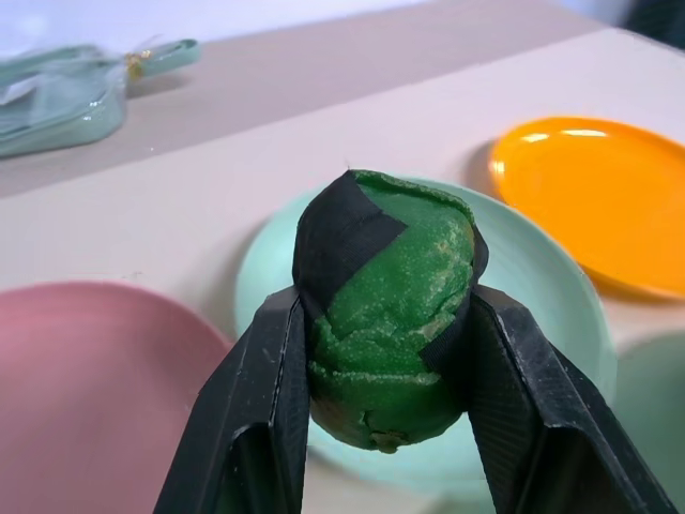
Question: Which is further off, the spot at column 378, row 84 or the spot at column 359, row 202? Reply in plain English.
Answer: The spot at column 378, row 84 lies farther out.

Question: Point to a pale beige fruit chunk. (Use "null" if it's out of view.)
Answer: null

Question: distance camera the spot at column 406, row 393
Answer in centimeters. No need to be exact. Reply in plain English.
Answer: I'd say 8 centimetres.

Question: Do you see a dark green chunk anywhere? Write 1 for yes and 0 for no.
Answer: 1

